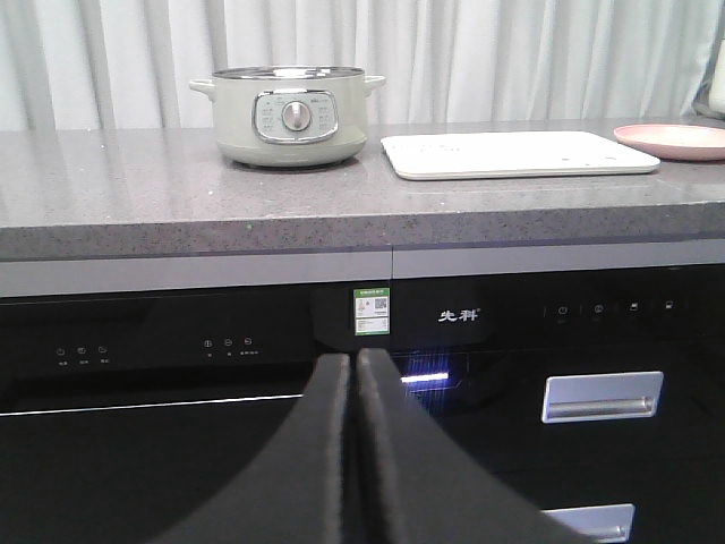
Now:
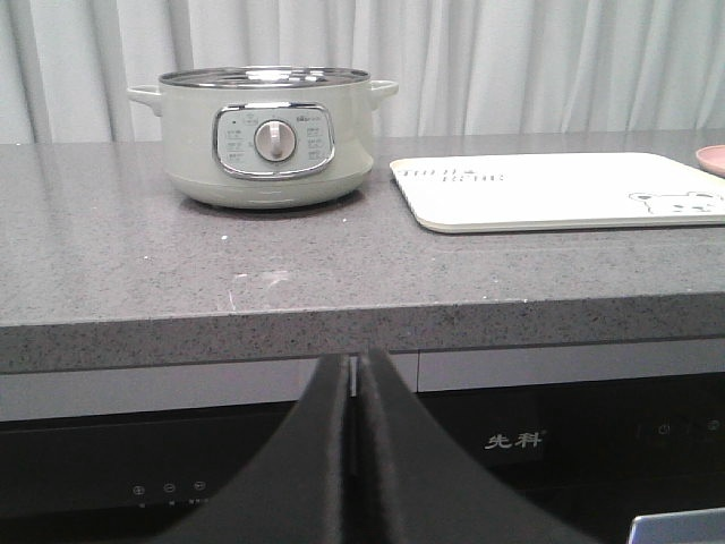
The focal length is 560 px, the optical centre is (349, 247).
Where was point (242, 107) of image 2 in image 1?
[273, 92]
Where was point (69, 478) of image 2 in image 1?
[163, 333]
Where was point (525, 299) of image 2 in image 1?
[458, 211]
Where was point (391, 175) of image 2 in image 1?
[382, 148]
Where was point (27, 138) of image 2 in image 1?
[96, 125]
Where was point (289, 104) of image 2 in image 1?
[306, 91]
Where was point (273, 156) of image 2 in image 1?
[295, 127]
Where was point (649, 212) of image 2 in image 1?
[560, 166]
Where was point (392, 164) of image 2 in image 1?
[383, 140]
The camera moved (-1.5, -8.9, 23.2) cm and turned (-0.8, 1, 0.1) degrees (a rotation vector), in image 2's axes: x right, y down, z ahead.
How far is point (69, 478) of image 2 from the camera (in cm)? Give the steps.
Same point in image 1: (163, 333)
Lens distortion: small
Without the rotation = (163, 333) rotated by (0.8, -1, -0.1) degrees = (153, 326)
Parallax in y = 326 - 478 = -152 px
Pixels from centre = 326 - 247 = 79 px
Depth = (focal length * move down - pixels from centre * move ahead) / parallax = (560 * (-8.9) - 79 * 23.2) / (-152) = (-4984 - 1832.8) / (-152) = -6816.8 / (-152) = 44.8 cm
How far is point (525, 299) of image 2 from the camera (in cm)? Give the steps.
Same point in image 1: (458, 211)
Lens distortion: small
Without the rotation = (458, 211) rotated by (0.8, -1, -0.1) degrees = (448, 203)
Parallax in y = 203 - 299 = -96 px
Pixels from centre = 203 - 247 = -44 px
Depth = (focal length * move down - pixels from centre * move ahead) / parallax = (560 * (-8.9) - (-44) * 23.2) / (-96) = (-4984 - (-1020.8)) / (-96) = -3963.2 / (-96) = 41.3 cm
